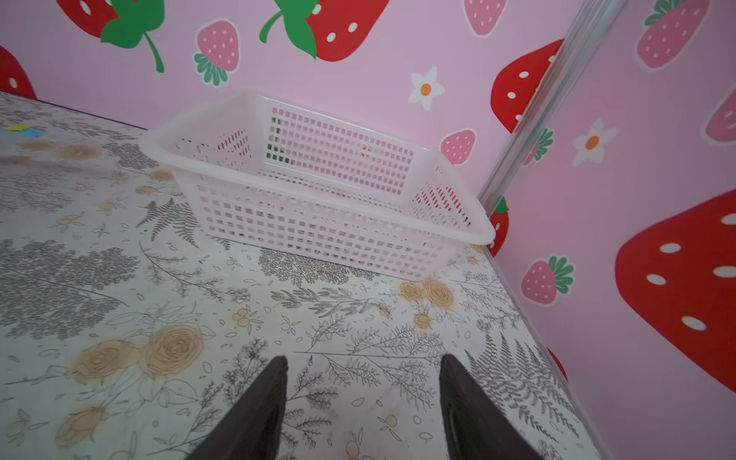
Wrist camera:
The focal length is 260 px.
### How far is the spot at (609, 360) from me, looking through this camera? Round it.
12 inches

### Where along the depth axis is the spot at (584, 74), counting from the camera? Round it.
16 inches

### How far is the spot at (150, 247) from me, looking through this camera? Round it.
10 inches

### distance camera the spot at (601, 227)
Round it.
13 inches

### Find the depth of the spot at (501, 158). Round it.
20 inches

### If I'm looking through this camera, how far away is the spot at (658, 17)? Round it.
12 inches

